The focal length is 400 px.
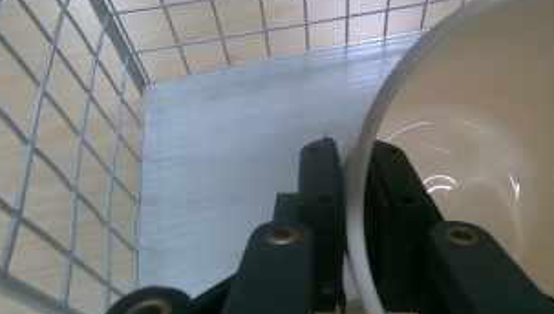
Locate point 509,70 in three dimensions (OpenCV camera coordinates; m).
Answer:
(0.080, -0.030, 0.129)

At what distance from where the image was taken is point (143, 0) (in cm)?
32.4

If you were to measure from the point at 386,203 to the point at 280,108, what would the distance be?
0.493ft

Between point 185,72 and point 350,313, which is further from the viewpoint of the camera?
point 185,72

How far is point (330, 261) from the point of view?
0.258ft

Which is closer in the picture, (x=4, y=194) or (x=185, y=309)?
(x=185, y=309)

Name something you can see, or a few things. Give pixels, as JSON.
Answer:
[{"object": "wire wall", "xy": [33, 112]}]

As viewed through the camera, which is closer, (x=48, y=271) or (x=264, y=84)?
(x=48, y=271)

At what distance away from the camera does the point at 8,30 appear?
12.51 inches

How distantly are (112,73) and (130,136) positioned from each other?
0.190 ft

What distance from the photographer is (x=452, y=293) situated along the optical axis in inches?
2.35

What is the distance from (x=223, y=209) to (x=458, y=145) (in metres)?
0.110

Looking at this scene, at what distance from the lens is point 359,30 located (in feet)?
0.877

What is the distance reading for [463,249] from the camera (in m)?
0.065

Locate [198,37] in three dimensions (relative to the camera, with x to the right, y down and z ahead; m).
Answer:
(-0.056, -0.087, 0.290)

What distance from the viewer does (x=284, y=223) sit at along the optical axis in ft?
0.248

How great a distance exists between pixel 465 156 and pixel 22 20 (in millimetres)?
338

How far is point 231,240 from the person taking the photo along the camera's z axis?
0.179 meters
